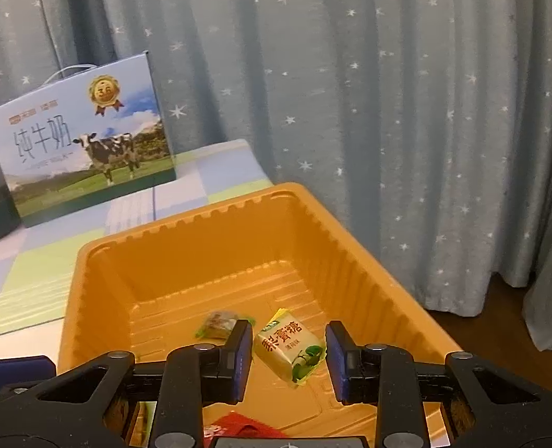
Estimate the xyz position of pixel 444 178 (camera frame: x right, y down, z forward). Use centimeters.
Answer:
(45.9, -12.6, 99.5)

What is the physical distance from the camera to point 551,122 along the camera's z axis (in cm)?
91.3

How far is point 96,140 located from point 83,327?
1.224 ft

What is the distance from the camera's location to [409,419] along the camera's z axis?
0.06 m

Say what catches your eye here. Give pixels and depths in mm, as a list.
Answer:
- yellow-green candy pack [290,348]: 136 mm
- green-wrapped sweet [217,325]: 288 mm
- orange plastic tray [97,252]: 325 mm

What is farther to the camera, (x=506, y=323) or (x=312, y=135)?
(x=506, y=323)

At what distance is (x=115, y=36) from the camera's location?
61.5 cm

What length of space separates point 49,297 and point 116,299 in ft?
0.40

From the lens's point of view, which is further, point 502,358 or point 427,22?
point 502,358

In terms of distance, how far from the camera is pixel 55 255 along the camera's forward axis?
17.86 inches

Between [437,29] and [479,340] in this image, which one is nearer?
[437,29]

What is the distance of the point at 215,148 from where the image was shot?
2.289 ft

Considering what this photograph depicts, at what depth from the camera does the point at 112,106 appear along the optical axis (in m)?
0.52

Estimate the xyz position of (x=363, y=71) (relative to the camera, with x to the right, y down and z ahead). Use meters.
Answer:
(0.202, -0.355, 0.848)

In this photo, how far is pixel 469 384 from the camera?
0.07 m

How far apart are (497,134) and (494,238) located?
0.32 m

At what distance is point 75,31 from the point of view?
2.018ft

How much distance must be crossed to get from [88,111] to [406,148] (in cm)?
78.7
